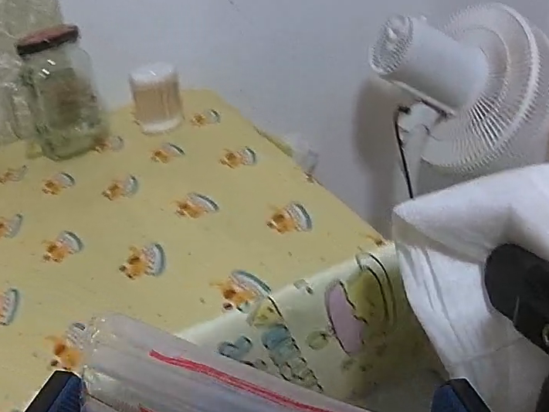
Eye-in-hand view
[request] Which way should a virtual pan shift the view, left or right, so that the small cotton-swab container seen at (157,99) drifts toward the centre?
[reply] left
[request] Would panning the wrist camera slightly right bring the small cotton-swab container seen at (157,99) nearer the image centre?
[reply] no
